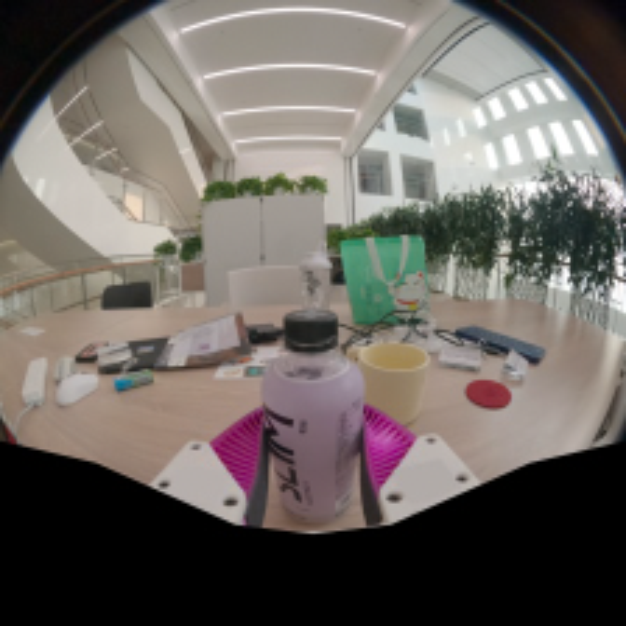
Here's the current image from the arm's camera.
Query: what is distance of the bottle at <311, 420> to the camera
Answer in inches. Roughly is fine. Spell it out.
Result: four inches
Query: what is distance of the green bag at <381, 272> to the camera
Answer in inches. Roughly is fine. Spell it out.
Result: twenty-six inches
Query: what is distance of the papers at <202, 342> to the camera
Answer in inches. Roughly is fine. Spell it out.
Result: twenty-one inches
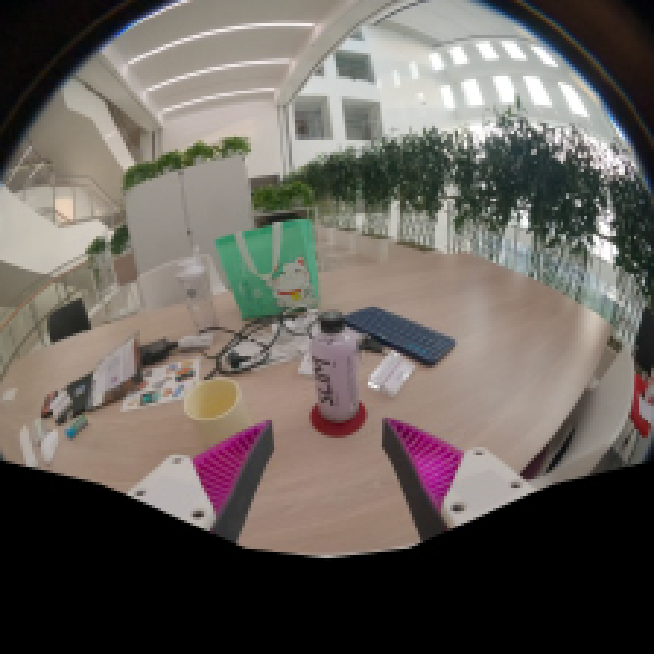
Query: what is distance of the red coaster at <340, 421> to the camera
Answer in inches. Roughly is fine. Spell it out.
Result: fifteen inches
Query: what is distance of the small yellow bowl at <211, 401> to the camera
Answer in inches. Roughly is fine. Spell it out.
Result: fifteen inches
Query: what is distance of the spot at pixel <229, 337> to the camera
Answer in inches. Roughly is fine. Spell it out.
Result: twenty-six inches
